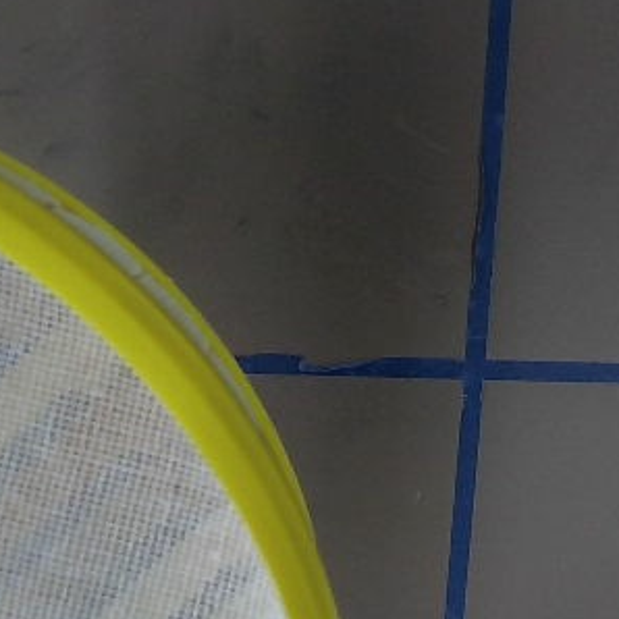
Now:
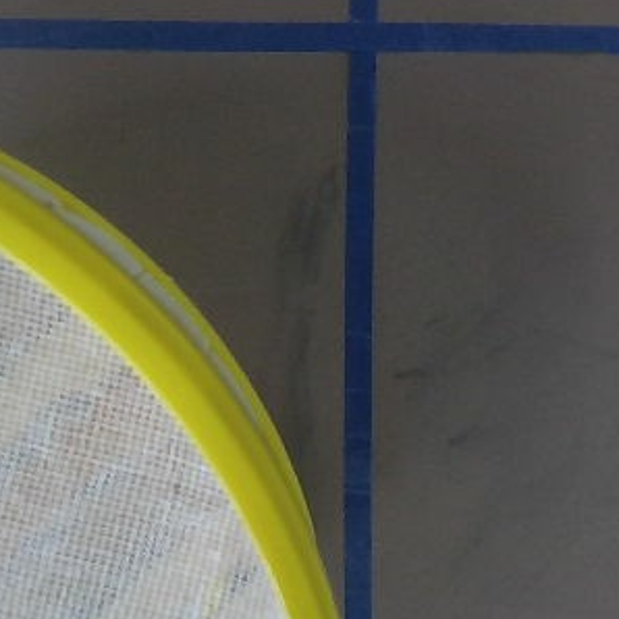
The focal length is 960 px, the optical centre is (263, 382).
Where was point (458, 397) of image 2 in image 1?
[49, 113]
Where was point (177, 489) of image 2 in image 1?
moved
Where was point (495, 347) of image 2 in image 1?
[79, 73]
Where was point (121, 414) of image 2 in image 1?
moved
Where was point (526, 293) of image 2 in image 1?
[104, 28]
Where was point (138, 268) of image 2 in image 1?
moved
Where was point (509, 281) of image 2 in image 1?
[90, 17]
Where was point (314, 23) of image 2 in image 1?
out of view
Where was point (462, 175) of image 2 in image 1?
out of view
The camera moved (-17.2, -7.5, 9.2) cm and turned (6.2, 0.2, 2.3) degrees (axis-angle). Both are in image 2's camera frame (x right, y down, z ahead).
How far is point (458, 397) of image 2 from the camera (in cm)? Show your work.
Match in image 1: (49, 113)
Lens distortion: small
Without the rotation = (49, 113) rotated by (-6.2, -0.2, -2.3) degrees = (42, 231)
Shift in x = 42 - 458 = -416 px
Pixels from centre = 42 - 263 = -221 px
Depth = (focal length * move right - pixels from centre * move ahead) / shift = (960 * (-17.2) - (-221) * 9.2) / (-416) = (-16512 - (-2033.2)) / (-416) = -14478.8 / (-416) = 34.8 cm
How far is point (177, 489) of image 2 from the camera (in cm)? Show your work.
Match in image 1: it moved, so can't triangulate
Depth by eye ~ 15.9 cm
